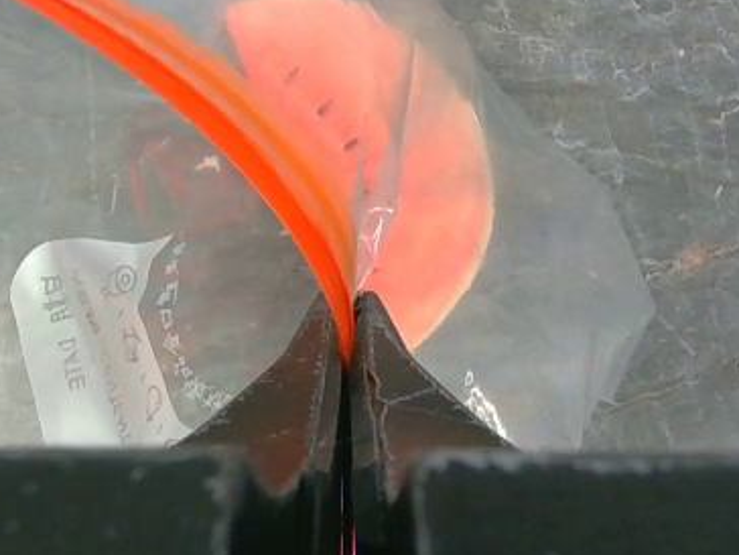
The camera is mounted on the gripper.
[request] Say which is more distant from the camera: the point at (601, 66) or the point at (37, 456).
[reply] The point at (601, 66)
[request] From the point at (374, 41), how far is the point at (601, 66), in mm? No need to be exact.
[reply] 116 millimeters
[request] Give the depth of the point at (579, 283) relative to the camera. Answer in mm. No need to be exact.
[reply] 371 millimeters
[request] Camera-to-point at (63, 129) range, in mm? No need to be exact.
[reply] 346 millimeters
